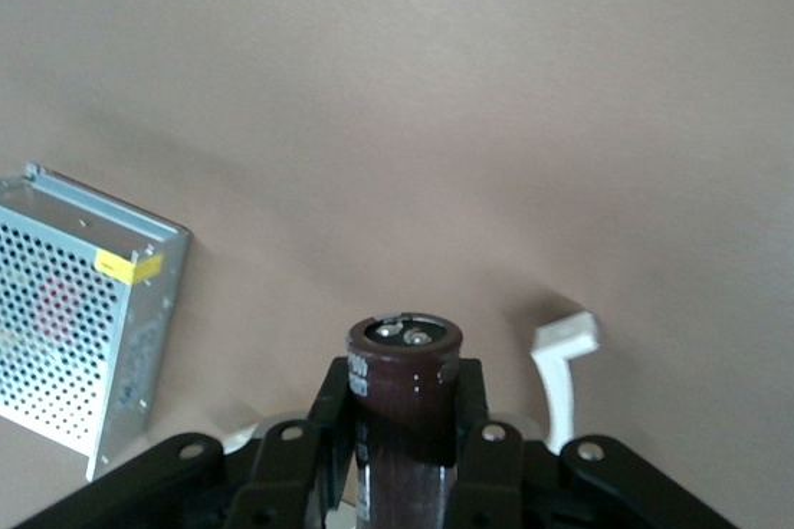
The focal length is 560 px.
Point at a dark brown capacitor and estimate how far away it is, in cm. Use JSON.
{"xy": [404, 401], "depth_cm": 13.7}
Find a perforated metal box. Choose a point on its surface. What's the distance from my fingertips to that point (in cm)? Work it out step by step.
Where the fingertips would meet: pixel (405, 409), depth ≈ 16.4 cm
Perforated metal box: pixel (69, 314), depth ≈ 25.7 cm
Ahead = object depth - fingertip depth = 25.7 - 16.4 = 9.3 cm
Right of the fingertips ≈ -16.2 cm
Down from the fingertips ≈ -0.9 cm
Distance = sqrt(ahead^2 + right^2 + down^2) = sqrt(9.3^2 + (-16.2)^2 + (-0.9)^2) = 18.7 cm
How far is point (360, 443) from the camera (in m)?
0.14
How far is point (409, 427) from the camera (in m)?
0.14
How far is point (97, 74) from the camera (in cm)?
26.9
